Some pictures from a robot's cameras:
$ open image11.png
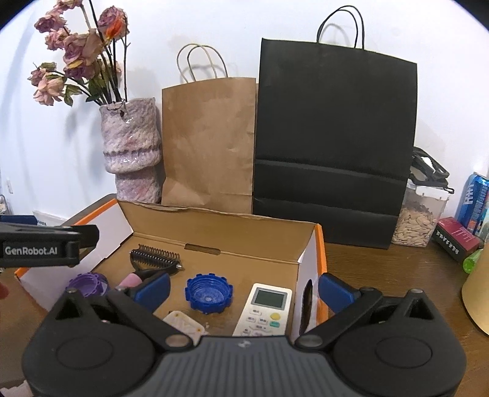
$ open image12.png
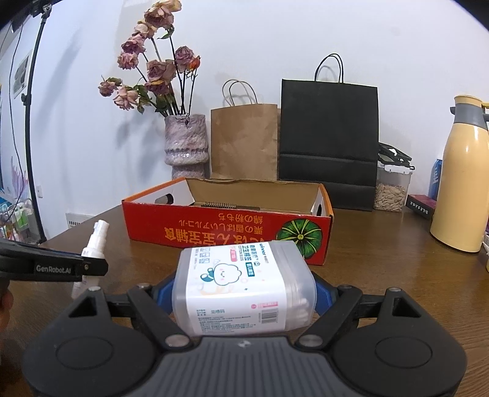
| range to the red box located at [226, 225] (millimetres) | 303 |
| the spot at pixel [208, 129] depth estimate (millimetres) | 681 |
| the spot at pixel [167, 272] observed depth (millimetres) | 277 |
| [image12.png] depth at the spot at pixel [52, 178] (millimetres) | 981 |
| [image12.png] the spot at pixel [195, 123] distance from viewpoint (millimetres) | 583 |
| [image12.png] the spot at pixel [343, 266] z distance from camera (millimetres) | 288 |
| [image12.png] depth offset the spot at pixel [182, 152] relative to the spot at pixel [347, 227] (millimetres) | 181 |
